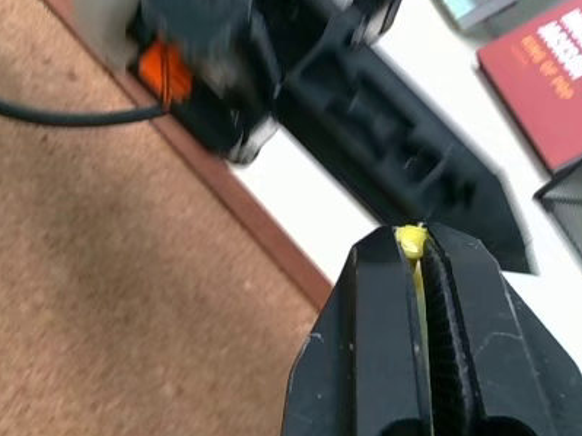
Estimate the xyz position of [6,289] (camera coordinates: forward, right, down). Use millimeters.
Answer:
(187, -87, 22)

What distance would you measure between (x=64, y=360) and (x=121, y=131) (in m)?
0.109

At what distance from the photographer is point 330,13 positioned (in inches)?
5.16

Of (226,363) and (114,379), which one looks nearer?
(114,379)

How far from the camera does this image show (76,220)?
0.710 feet

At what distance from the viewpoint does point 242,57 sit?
127mm

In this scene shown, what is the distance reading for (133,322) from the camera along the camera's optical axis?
8.06 inches

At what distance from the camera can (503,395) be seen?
5.9 cm

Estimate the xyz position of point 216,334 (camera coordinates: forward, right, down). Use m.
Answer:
(0.221, -0.027, 0.044)

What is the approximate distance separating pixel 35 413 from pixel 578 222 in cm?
47.5

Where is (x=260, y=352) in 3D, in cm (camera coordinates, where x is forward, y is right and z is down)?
(22.8, -1.1, 5.2)

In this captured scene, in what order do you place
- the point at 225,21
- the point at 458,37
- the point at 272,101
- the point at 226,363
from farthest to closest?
the point at 458,37 → the point at 226,363 → the point at 272,101 → the point at 225,21

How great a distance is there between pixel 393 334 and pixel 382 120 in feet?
0.253

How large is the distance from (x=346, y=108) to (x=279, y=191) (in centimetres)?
17.5

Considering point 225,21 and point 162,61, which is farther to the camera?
point 162,61

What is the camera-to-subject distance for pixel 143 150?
25.6cm

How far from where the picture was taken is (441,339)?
0.237 feet

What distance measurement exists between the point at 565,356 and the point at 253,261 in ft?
0.639

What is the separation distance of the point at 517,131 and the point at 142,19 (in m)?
0.503

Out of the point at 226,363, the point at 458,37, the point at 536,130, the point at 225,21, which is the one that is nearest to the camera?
the point at 225,21

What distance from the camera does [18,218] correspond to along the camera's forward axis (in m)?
0.203

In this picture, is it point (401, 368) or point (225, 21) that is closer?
point (401, 368)

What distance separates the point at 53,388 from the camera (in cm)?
17.8
